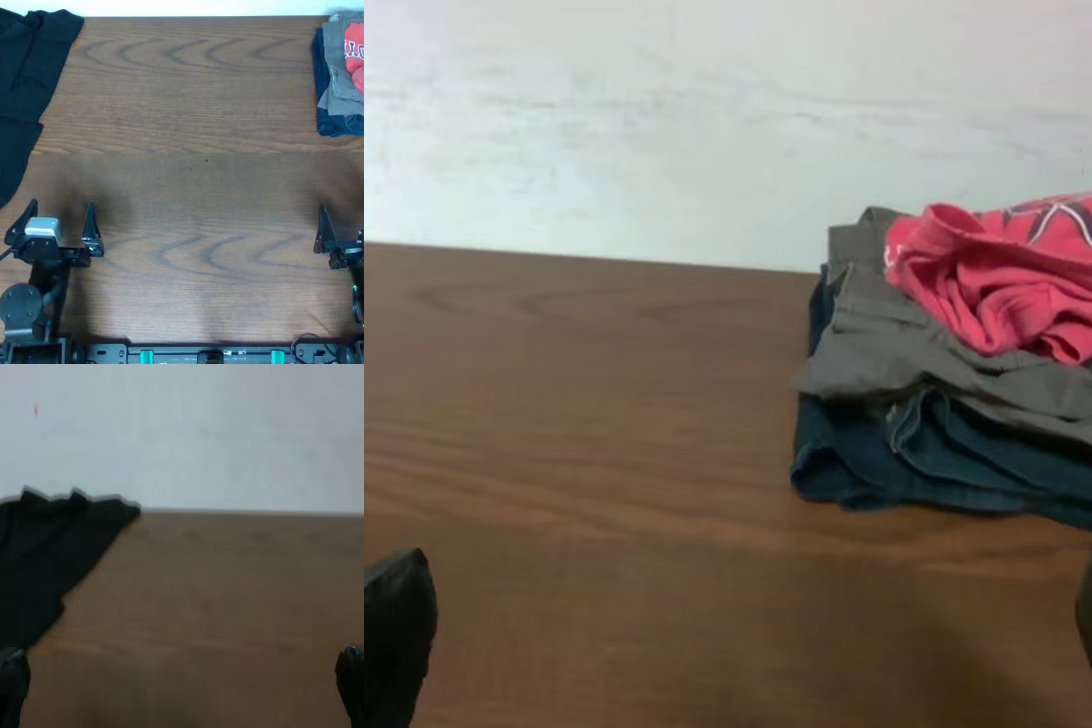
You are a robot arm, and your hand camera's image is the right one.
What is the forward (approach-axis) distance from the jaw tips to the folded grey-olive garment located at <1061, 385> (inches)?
The folded grey-olive garment located at <1061, 385> is 7.8 in ahead.

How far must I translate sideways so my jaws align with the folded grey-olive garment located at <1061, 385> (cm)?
That's 14.2 cm right.

